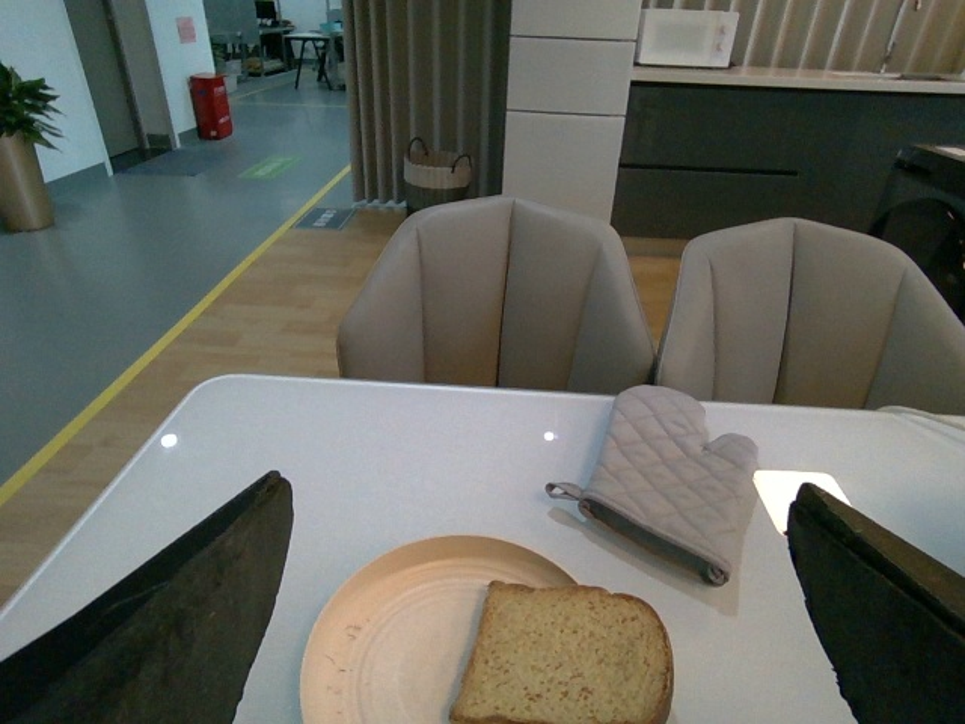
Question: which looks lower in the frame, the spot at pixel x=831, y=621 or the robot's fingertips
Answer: the spot at pixel x=831, y=621

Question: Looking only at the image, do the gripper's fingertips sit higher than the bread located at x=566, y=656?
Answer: yes

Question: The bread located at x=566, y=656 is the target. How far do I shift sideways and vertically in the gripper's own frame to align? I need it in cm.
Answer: 4.9 centimetres right, 30.8 centimetres down

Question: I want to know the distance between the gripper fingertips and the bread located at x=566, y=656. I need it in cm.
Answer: around 36.0 centimetres

